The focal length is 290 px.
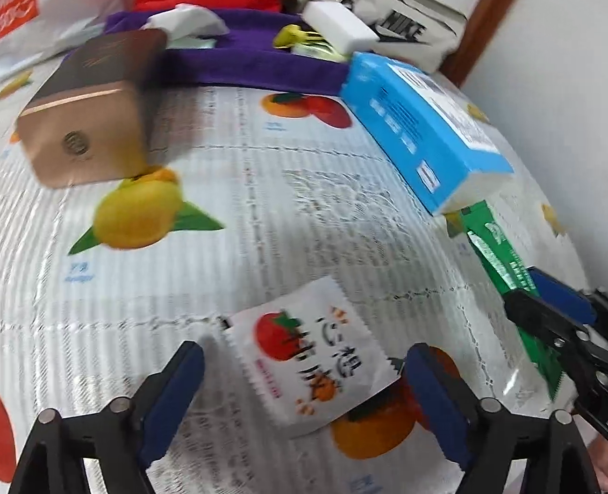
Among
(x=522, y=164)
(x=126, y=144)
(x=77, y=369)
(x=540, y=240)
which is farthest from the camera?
(x=522, y=164)

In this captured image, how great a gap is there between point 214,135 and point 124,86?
0.086m

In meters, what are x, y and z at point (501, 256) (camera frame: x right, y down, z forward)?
(0.109, 0.003, 0.132)

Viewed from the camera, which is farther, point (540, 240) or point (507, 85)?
point (507, 85)

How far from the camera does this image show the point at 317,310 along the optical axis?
13.8cm

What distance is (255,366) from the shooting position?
0.380 ft

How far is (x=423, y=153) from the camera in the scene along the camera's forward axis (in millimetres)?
190

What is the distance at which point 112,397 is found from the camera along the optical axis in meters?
0.090

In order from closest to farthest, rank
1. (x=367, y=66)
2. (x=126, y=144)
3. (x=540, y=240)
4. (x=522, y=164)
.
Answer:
(x=126, y=144)
(x=367, y=66)
(x=540, y=240)
(x=522, y=164)

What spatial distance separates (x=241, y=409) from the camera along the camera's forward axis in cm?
10.5

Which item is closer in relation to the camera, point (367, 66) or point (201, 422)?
point (201, 422)

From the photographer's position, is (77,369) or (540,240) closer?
(77,369)

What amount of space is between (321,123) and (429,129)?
0.309ft

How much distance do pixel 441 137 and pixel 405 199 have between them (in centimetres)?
5.7

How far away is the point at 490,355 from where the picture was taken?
15.1 centimetres

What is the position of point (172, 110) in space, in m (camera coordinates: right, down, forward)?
(-0.104, -0.110, 0.194)

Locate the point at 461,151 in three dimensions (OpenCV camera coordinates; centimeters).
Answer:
(10.5, -6.6, 16.5)

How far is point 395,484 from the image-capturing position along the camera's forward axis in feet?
0.321

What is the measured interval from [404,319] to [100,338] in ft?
0.511

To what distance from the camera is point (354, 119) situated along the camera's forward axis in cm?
25.0

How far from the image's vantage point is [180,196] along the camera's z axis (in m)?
0.153

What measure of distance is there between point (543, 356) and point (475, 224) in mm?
87

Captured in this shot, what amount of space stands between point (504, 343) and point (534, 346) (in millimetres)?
49
